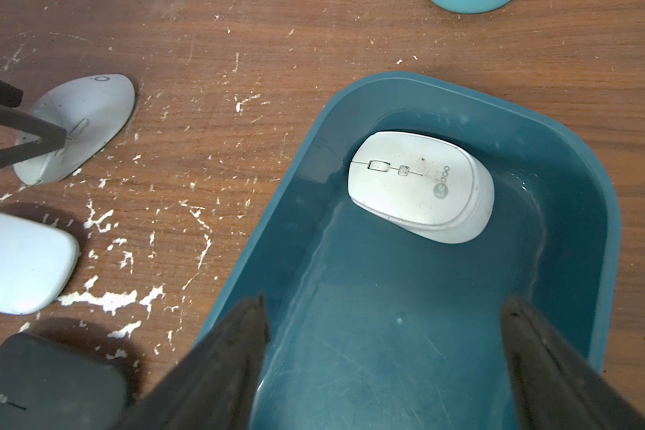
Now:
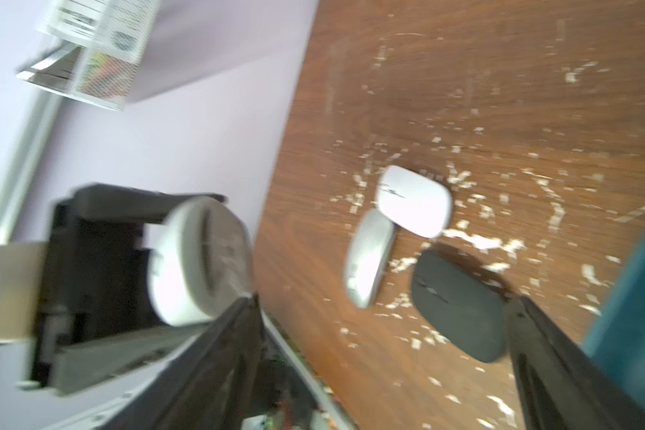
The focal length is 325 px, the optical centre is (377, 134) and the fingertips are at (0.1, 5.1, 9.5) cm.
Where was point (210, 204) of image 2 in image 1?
out of view
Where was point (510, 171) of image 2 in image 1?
[164, 205]
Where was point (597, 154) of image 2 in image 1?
[249, 181]
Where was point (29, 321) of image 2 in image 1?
out of view
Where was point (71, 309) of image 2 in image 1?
out of view
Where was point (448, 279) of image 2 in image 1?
[38, 372]
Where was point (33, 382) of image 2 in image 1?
out of view
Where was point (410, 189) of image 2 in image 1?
[9, 245]
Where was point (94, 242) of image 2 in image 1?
out of view
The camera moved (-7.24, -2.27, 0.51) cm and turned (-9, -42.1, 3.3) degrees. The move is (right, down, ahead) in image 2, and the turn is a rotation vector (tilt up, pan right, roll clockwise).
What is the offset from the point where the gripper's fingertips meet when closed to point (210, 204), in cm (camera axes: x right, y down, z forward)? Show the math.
Same point in image 1: out of view, so can't triangulate
Estimated depth ≈ 20.5 cm
Right of the camera ≈ -10.6 cm
Down from the camera ≈ 4.1 cm
From the fingertips = (right, down, depth) - fingertips = (-10.6, 4.1, 20.5) - (0.1, 5.1, 9.5) = (-10.7, -1.0, 11.0) cm
Between the fingers? no
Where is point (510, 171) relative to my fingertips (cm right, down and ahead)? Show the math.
Same point in image 1: (164, 205)
Lens distortion: small
With the camera's turn undone = (164, 205) rotated by (9, 42.1, -3.3) degrees = (431, 148)
Parallax in x = 431 - 510 = -79 px
Pixels from centre = 431 - 377 = 54 px
Depth = (focal length × move right - pixels from centre × move ahead) / parallax = (325 × (-7.24) - 54 × 0.51) / (-79) = (-2353 - 27.54) / (-79) = -2380.54 / (-79) = 30.1 cm
Right of the camera ≈ 12.4 cm
Down from the camera ≈ 3.3 cm
From the fingertips = (right, down, depth) - fingertips = (12.4, 3.3, 30.1) - (0.1, 5.1, 9.5) = (12.3, -1.8, 20.6) cm
Between the fingers? no
